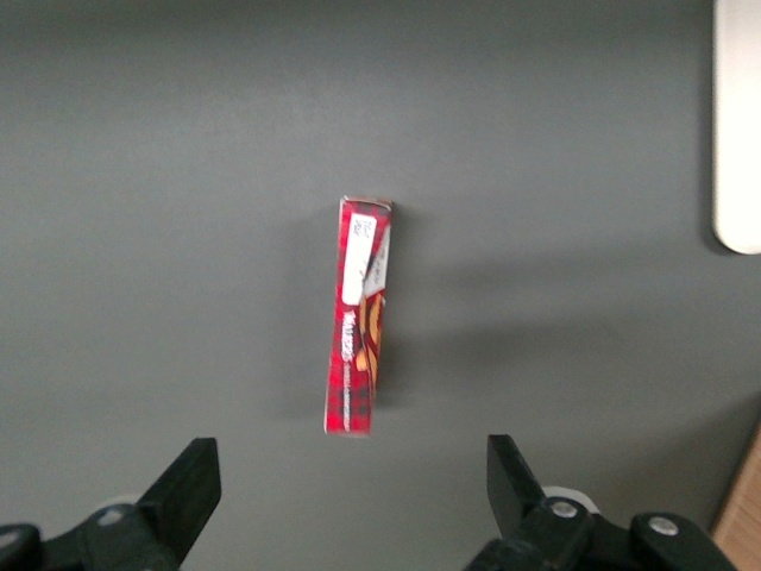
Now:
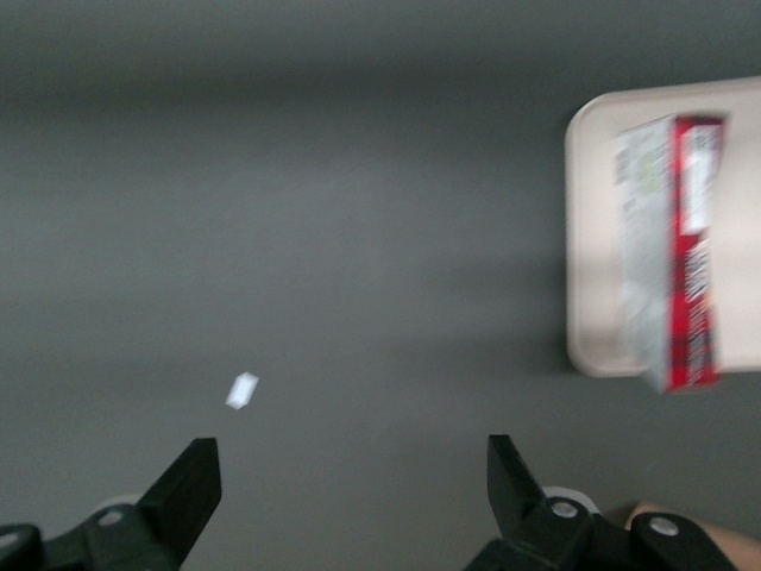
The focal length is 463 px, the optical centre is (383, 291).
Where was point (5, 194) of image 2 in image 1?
[108, 118]
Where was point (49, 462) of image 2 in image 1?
[164, 410]
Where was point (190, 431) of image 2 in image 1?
[319, 360]
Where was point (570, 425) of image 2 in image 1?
[714, 312]
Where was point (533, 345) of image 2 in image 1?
[677, 233]
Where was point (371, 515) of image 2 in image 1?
[512, 429]
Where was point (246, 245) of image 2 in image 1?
[378, 152]
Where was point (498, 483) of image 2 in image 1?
on the gripper
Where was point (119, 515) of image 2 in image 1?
on the gripper
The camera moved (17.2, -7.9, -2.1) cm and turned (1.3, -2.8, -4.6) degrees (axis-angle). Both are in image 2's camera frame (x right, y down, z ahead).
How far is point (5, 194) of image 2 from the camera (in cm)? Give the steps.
In image 1: (108, 118)
Lens distortion: small
Without the rotation = (108, 118) rotated by (-1.3, 2.8, 4.6) degrees = (154, 114)
Disparity in x = 154 - 5 = 149 px
Pixels from centre = 154 - 383 = -229 px
Depth = (focal length * move right - pixels from centre * move ahead) / disparity = (463 * 17.2 - (-229) * (-2.1)) / 149 = (7963.6 - 480.9) / 149 = 7482.7 / 149 = 50.2 cm
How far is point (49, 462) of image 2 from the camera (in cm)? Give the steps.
In image 1: (164, 410)
Lens distortion: small
Without the rotation = (164, 410) rotated by (-1.3, 2.8, 4.6) degrees = (181, 402)
Disparity in x = 181 - 49 = 132 px
Pixels from centre = 181 - 383 = -202 px
Depth = (focal length * move right - pixels from centre * move ahead) / disparity = (463 * 17.2 - (-202) * (-2.1)) / 132 = (7963.6 - 424.2) / 132 = 7539.4 / 132 = 57.1 cm
